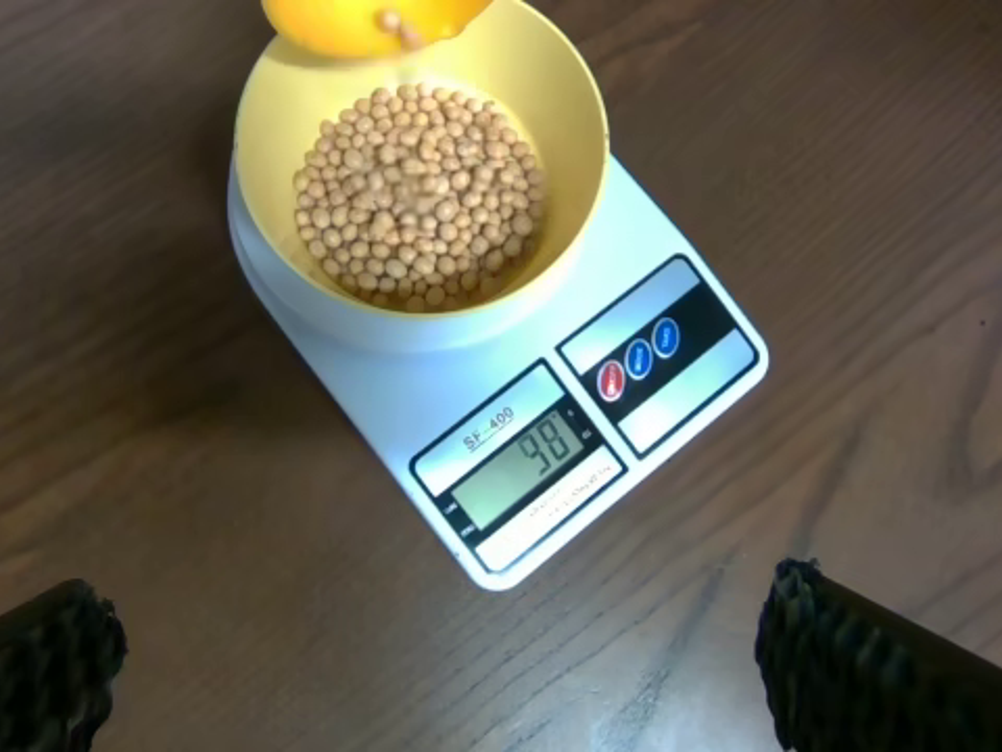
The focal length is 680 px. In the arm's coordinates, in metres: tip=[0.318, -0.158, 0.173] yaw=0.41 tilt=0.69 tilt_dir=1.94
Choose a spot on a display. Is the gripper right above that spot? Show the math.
Display: pixel (537, 452)
Where the gripper would land: (423, 566)
Gap right in the picture ~ 0.043 m
Gap up in the picture ~ 0.044 m
Picture right, in the arm's axes = (cos(yaw), sin(yaw)) = (cos(0.41), sin(0.41)) = (0.917, 0.399)
Picture up, in the arm's axes = (-sin(yaw), cos(yaw)) = (-0.399, 0.917)
Move = gap right * picture right + gap up * picture up = 0.043 * (0.917, 0.399) + 0.044 * (-0.399, 0.917) = (0.022, 0.058) m
Goal = tip + move = (0.318, -0.158) + (0.022, 0.058) = (0.340, -0.100) m
Length of the move = sqrt(0.022**2 + 0.058**2) = 0.062 m
Lined up (within 0.02 m)? 0.062 >= 0.02, so no
